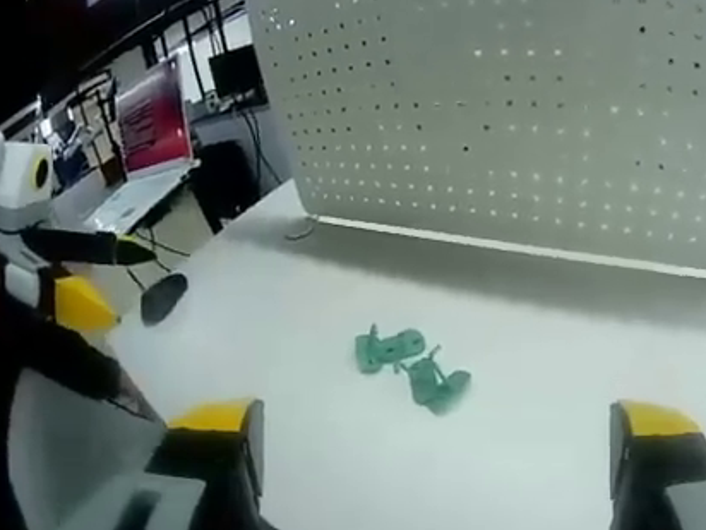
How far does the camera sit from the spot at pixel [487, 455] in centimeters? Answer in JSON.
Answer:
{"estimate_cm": 22.9}
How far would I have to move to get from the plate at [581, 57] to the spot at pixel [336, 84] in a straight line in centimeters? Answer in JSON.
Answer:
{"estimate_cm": 27.7}
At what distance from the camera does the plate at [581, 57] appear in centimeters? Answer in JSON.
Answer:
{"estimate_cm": 22.4}
